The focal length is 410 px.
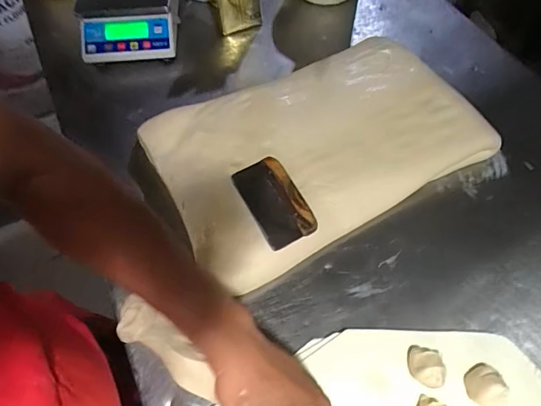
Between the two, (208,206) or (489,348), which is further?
(208,206)

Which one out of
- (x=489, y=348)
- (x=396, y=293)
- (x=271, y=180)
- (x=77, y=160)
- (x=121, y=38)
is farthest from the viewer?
(x=121, y=38)

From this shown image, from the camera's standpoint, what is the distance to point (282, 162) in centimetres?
64.7

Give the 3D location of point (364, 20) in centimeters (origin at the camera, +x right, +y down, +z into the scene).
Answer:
(21.3, -41.1, 90.5)

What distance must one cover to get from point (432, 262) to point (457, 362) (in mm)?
149

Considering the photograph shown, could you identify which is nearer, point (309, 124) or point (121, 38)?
point (309, 124)

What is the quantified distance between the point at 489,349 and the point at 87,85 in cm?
83.3

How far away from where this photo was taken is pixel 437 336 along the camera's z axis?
0.51m

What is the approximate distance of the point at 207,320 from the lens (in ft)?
1.14

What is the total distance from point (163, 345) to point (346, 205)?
0.32m

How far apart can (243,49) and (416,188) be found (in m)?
0.49

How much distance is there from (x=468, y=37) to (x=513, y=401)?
699 millimetres

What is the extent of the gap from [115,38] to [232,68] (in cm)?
23.9

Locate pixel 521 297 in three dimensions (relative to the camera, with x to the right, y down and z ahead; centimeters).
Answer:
(35.3, 13.3, 55.2)

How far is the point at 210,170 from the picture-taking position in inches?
25.61

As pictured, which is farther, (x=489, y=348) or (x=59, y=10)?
(x=59, y=10)

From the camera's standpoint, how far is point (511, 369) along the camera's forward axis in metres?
0.48

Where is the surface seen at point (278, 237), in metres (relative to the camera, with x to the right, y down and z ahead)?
(0.013, 0.049, 0.583)

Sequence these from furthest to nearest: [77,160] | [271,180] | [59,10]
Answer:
[59,10], [271,180], [77,160]

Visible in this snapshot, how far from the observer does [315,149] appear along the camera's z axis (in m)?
0.65

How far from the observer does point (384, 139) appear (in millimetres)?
643

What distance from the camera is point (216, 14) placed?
2.932 feet

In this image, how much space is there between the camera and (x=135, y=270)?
365mm
